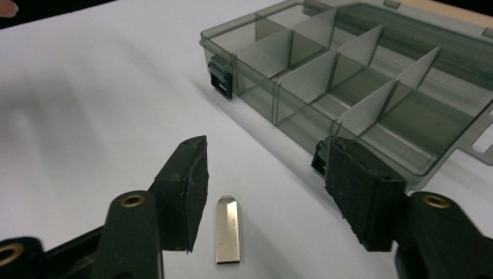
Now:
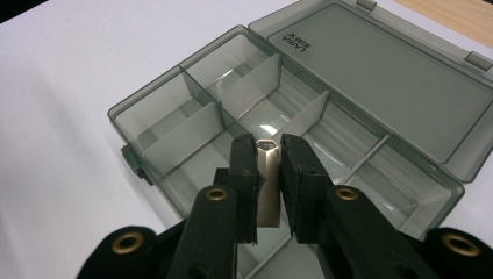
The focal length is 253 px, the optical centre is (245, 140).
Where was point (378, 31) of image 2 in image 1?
[404, 20]
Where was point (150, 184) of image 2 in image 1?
[230, 98]
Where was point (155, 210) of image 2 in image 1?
[231, 118]
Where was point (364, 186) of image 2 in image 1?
[416, 107]
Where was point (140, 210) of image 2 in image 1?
[217, 118]
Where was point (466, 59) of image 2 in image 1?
[484, 34]
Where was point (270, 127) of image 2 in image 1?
hidden
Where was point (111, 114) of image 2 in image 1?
[205, 35]
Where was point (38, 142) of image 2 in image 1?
[121, 74]
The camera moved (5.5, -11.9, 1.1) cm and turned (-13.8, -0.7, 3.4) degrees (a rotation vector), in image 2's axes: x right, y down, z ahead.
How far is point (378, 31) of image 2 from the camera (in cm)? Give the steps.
Same point in image 1: (404, 20)
Lens distortion: small
With the camera's turn undone = (404, 20) rotated by (13.8, 0.7, -3.4) degrees = (426, -80)
Parallax in y = -80 − 31 = -111 px
Pixels from centre = -80 − 140 = -220 px
Depth = (focal length × move down − pixels from centre × move ahead) / parallax = (253 × (-11.9) − (-220) × 1.1) / (-111) = (-3010.7 − (-242)) / (-111) = -2768.7 / (-111) = 24.9 cm
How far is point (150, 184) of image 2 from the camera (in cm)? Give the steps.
Same point in image 1: (230, 98)
Lens distortion: small
With the camera's turn undone = (230, 98) rotated by (13.8, 0.7, -3.4) degrees = (228, 33)
Parallax in y = 33 − 184 = -151 px
Pixels from centre = 33 − 140 = -107 px
Depth = (focal length × move down − pixels from centre × move ahead) / parallax = (253 × (-11.9) − (-107) × 1.1) / (-151) = (-3010.7 − (-117.7)) / (-151) = -2893 / (-151) = 19.2 cm
